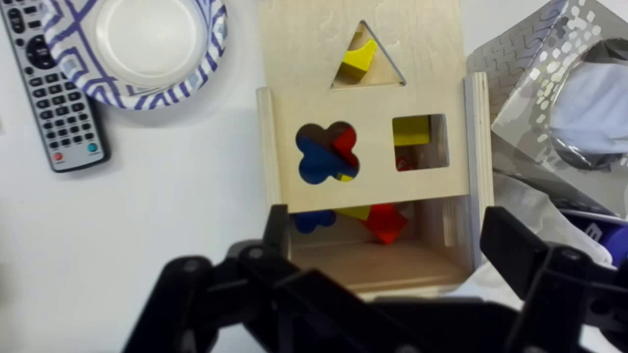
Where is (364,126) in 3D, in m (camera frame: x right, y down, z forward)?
(0.030, -0.032, 0.223)

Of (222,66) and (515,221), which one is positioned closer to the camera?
(515,221)

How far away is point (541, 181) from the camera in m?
0.274

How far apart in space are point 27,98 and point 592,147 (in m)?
0.464

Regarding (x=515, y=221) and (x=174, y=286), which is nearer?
(x=174, y=286)

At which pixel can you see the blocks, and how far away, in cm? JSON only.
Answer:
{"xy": [385, 222], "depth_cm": 30.9}

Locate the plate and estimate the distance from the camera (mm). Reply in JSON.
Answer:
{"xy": [149, 41], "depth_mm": 329}

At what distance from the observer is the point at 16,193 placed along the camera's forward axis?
0.331 metres

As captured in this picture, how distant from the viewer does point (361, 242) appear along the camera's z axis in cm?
32.8

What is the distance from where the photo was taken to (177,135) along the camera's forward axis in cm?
33.7

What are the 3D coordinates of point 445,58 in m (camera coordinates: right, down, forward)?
(0.081, -0.075, 0.226)

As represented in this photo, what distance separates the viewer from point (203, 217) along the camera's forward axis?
343 millimetres

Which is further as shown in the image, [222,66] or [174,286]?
[222,66]

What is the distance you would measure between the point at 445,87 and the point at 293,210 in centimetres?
12.3

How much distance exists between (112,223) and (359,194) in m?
0.248

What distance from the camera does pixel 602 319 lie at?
0.114 metres

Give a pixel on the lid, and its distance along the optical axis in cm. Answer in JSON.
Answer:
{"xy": [373, 103], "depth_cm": 22.3}

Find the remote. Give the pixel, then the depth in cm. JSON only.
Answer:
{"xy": [61, 105], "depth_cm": 31.3}

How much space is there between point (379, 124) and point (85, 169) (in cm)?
27.7

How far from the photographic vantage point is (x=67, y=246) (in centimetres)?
33.7

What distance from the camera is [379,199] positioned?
8.82 inches
